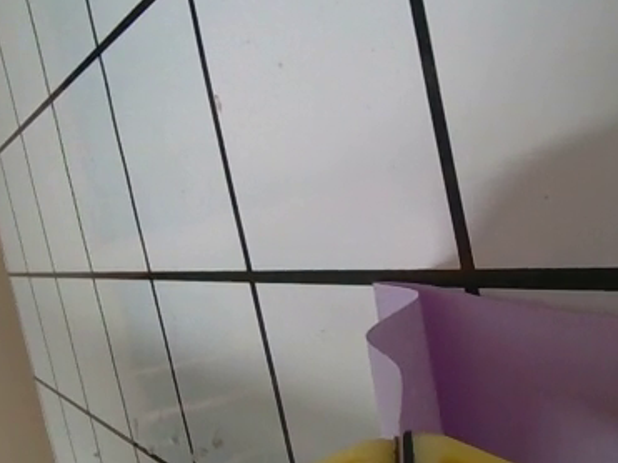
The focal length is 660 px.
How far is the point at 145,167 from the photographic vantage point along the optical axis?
27.7 cm

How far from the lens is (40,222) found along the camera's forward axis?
0.476m

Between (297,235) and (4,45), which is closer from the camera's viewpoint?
(297,235)

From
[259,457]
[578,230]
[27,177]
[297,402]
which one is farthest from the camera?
[27,177]

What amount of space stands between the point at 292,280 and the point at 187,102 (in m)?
0.077

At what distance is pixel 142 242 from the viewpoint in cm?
30.2

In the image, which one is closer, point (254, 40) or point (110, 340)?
point (254, 40)

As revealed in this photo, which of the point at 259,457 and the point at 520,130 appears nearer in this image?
the point at 520,130

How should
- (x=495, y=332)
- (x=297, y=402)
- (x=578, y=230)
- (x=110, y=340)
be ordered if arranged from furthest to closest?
(x=110, y=340) > (x=297, y=402) > (x=495, y=332) > (x=578, y=230)

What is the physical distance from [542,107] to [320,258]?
8.4cm

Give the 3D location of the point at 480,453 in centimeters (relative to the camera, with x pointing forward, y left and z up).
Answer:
(8.1, -2.2, -2.8)

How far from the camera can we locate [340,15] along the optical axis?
0.490ft

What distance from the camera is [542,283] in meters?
0.116

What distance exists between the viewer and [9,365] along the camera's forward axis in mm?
696

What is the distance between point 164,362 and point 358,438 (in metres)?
0.154

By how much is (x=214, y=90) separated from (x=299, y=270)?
6.5cm

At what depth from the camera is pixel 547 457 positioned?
123 millimetres

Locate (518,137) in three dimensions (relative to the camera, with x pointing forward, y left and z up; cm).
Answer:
(11.3, -3.7, 1.7)

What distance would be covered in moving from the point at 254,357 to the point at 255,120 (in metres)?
0.083

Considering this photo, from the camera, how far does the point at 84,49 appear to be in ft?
1.025

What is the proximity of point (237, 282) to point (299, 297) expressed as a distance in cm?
4.0

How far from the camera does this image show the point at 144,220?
0.293m

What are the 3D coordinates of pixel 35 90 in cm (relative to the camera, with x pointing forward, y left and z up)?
(40.7, 15.9, 8.3)
